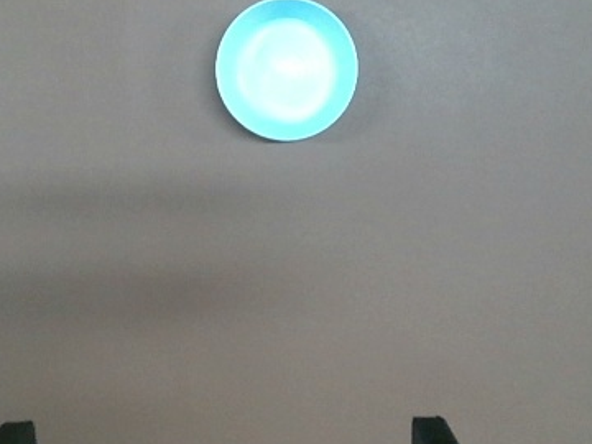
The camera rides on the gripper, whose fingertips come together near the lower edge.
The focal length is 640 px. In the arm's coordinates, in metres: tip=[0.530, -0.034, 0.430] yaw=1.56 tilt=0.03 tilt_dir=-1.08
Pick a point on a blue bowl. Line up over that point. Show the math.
Blue bowl: at (286, 69)
Spot straight below the gripper: (263, 201)
Gap right in the picture ~ 0.023 m
Gap up in the picture ~ 0.120 m
Picture right, in the arm's axes = (cos(yaw), sin(yaw)) = (cos(1.56), sin(1.56)) = (0.011, 1.000)
Picture up, in the arm's axes = (-sin(yaw), cos(yaw)) = (-1.000, 0.011)
Move = gap right * picture right + gap up * picture up = 0.023 * (0.011, 1.000) + 0.120 * (-1.000, 0.011) = (-0.120, 0.024) m
New position = tip + move = (0.530, -0.034) + (-0.120, 0.024) = (0.410, -0.010) m
Length of the move = sqrt((-0.120)**2 + 0.024**2) = 0.122 m
Lined up to begin with (within 0.02 m)? 0.122 >= 0.02, so no
